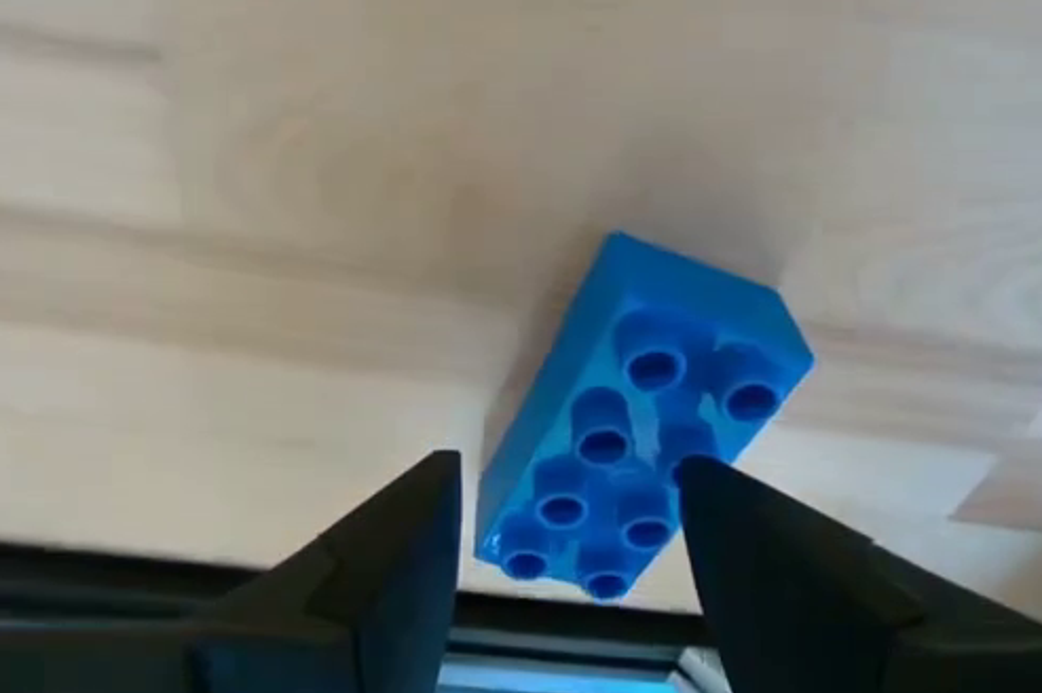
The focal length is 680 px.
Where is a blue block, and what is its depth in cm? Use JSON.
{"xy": [679, 360], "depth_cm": 9.0}
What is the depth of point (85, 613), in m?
0.167
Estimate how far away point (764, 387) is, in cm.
9.6
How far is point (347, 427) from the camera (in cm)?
12.9
